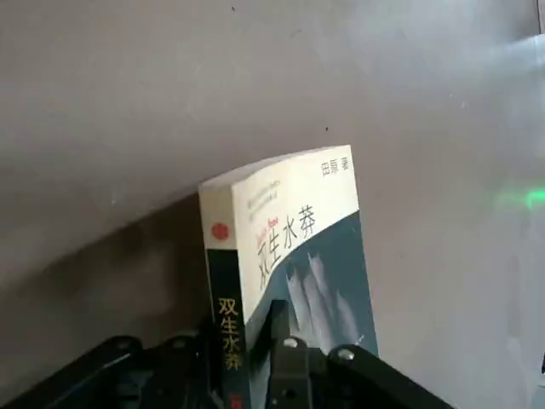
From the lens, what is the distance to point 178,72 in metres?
0.17

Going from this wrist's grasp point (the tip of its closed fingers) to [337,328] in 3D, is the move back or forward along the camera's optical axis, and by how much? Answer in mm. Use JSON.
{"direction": "forward", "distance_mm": 55}

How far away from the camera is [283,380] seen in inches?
3.31

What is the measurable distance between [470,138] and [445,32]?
0.15 m

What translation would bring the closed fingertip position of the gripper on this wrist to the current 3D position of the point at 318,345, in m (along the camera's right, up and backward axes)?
(0.034, -0.029, -0.036)

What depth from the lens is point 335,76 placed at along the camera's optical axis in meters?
0.26

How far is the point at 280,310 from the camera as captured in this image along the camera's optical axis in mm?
139

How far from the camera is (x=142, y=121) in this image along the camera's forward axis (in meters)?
0.15

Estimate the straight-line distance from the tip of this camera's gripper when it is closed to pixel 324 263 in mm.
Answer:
59

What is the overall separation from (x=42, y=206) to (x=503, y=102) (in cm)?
72.2

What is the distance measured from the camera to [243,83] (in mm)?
196

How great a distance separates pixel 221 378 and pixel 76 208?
93 millimetres

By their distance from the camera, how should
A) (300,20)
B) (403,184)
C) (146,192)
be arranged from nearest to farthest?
(146,192), (300,20), (403,184)

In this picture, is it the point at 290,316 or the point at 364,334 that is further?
the point at 364,334

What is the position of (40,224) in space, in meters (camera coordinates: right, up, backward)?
(-0.091, -0.006, -0.127)

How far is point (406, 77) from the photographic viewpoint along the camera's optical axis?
13.31 inches

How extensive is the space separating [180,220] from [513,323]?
27.50 inches

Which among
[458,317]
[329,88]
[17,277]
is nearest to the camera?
[17,277]

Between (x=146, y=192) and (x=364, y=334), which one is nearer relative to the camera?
(x=146, y=192)

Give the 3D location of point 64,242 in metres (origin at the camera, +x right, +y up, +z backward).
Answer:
(-0.085, -0.013, -0.132)

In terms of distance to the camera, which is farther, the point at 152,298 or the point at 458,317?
the point at 458,317

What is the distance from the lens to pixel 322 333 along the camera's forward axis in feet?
0.65

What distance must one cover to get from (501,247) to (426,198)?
1.022ft

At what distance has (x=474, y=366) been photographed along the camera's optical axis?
0.46 metres

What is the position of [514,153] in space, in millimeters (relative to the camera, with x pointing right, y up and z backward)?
(475, 109, -645)

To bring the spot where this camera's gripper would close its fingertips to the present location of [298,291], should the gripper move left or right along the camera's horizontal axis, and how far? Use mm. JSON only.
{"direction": "right", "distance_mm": 21}

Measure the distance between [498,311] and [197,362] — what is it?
0.60 metres
